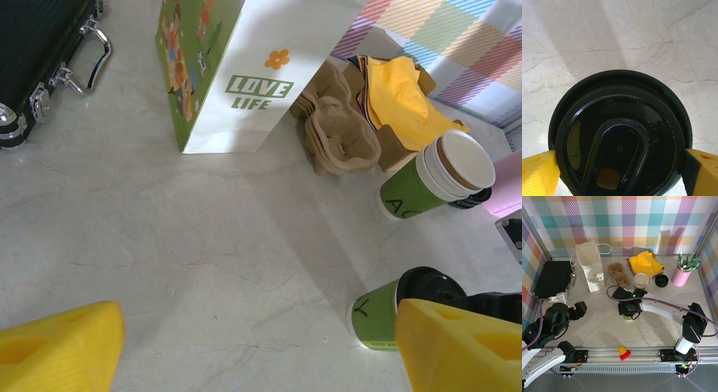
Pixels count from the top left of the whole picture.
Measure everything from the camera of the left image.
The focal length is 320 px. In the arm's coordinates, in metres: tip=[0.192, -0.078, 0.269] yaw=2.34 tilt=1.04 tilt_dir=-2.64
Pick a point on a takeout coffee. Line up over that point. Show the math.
Takeout coffee: at (376, 317)
Where the gripper would land: (144, 362)
Offset right in the picture ≈ 0.232 m
Offset up in the picture ≈ 0.045 m
Picture right, in the arm's axes = (cos(yaw), sin(yaw)) = (cos(2.34), sin(2.34)) = (-0.696, 0.718)
Picture up, in the arm's axes = (-sin(yaw), cos(yaw)) = (-0.718, -0.696)
Move = offset right * picture right + offset up * picture up = 0.232 * (-0.696, 0.718) + 0.045 * (-0.718, -0.696) = (-0.194, 0.135) m
New position = tip + move = (0.192, -0.078) + (-0.194, 0.135) = (-0.002, 0.057) m
Length of the move = sqrt((-0.194)^2 + 0.135^2) = 0.236 m
Lined up to begin with (within 0.02 m)? 0.236 >= 0.02, so no
